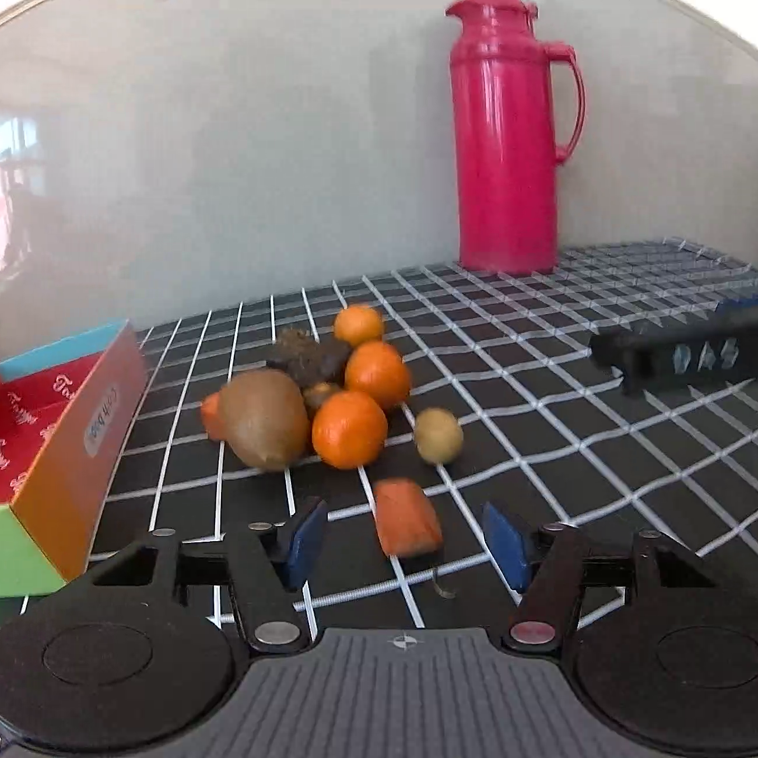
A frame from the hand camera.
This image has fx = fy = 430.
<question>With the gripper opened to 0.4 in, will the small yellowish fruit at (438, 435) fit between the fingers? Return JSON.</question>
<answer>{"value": false}</answer>
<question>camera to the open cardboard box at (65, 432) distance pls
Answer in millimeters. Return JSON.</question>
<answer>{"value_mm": 180}</answer>
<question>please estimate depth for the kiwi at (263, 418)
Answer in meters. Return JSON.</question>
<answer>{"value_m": 0.212}</answer>
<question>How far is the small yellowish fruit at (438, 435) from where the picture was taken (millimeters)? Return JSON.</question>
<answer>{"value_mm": 218}</answer>
